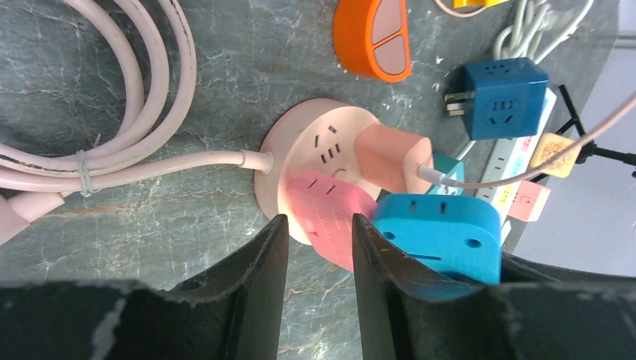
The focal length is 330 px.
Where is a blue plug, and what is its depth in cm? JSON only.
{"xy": [497, 106], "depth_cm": 28.9}
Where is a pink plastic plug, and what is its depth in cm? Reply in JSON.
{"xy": [328, 199], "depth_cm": 16.1}
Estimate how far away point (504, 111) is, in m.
0.290
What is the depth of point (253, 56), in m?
0.183
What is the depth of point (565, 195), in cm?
72.9
